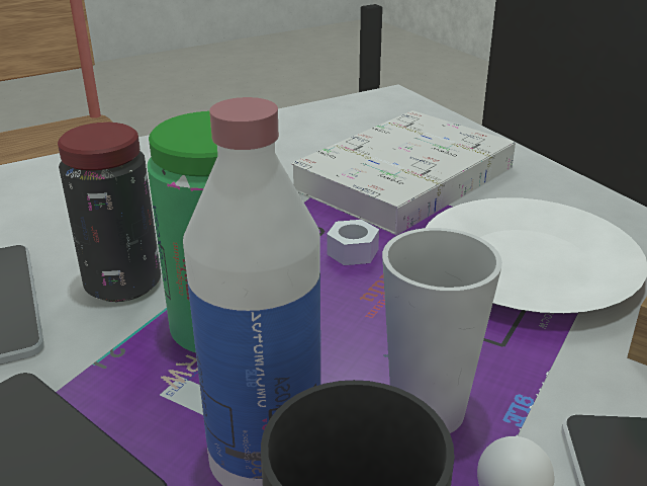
* **the bottle at (251, 289) depth estimate:** 0.335 m
* **nearest to cam (the cup at (438, 316)|the jar at (109, 210)):** the cup
* **the book at (402, 169) distance to camera:** 0.701 m
* **measured depth of the surface at (76, 175):** 0.509 m
